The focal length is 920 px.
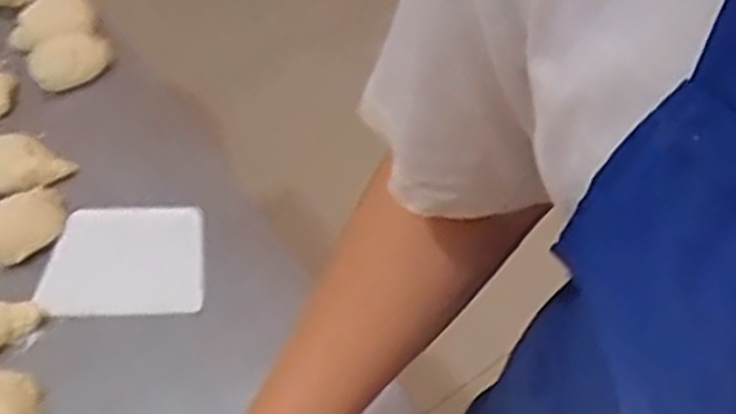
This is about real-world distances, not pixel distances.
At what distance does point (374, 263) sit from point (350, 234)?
0.022 meters

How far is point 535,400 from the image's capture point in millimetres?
511

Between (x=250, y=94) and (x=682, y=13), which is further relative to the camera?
(x=250, y=94)

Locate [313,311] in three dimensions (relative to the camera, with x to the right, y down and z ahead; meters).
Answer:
(-0.031, 0.060, 0.528)

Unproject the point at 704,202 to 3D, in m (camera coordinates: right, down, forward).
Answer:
(0.089, -0.001, 0.238)

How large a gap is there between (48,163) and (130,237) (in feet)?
0.339

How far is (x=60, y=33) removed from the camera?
85.6 centimetres

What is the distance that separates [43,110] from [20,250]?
0.436 feet

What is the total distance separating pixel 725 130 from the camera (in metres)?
0.229

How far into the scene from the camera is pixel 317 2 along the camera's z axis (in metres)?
2.136

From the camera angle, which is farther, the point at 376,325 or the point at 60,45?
the point at 60,45

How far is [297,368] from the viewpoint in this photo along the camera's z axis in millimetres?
525

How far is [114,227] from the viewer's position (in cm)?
75.0

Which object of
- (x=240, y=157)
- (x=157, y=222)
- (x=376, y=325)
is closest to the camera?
(x=376, y=325)

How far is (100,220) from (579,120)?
21.77 inches

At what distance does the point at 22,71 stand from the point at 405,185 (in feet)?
1.845

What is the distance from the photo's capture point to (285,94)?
2060mm

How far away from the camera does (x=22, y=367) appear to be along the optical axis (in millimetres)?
688

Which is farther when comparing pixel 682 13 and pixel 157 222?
pixel 157 222

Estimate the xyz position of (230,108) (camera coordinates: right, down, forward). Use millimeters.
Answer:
(-283, -203, 1944)

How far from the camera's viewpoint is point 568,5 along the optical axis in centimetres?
26.1

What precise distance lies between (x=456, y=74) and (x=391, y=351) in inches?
8.58

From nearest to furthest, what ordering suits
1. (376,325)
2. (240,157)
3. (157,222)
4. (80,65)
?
(376,325), (157,222), (80,65), (240,157)
